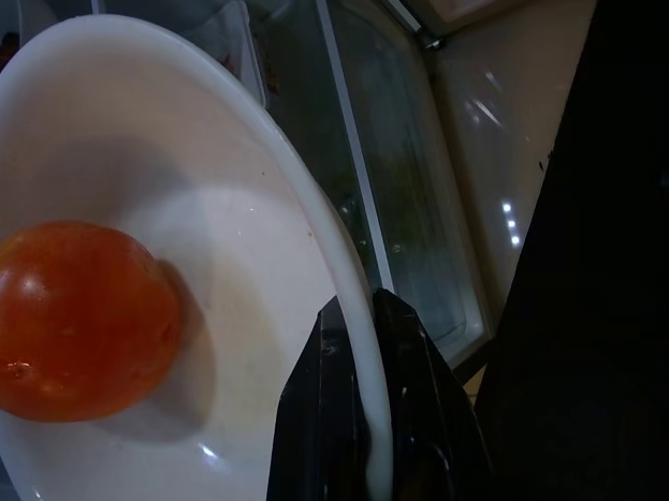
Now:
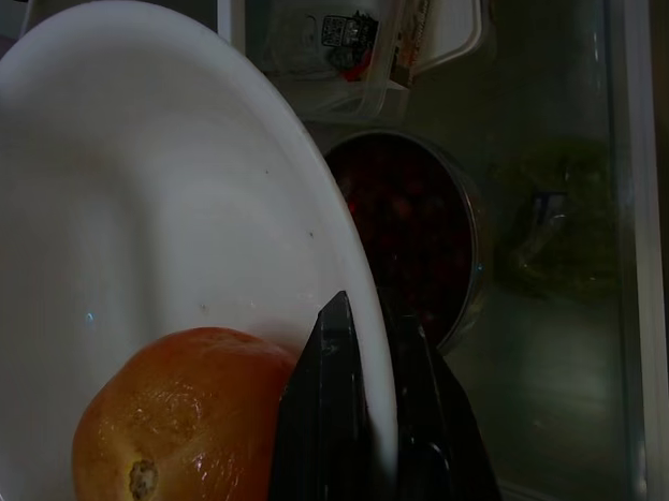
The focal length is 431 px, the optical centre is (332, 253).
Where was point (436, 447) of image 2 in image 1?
on the gripper
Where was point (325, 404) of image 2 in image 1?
on the gripper
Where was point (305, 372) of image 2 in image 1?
on the gripper
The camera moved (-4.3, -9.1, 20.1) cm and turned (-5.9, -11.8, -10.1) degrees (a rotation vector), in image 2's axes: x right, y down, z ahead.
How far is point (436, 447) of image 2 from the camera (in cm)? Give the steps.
Same point in image 1: it moves with the camera, so can't triangulate
Depth by eye ≈ 6.2 cm
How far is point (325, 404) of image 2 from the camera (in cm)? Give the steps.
Same point in image 1: it moves with the camera, so can't triangulate
Depth by eye ≈ 6.8 cm
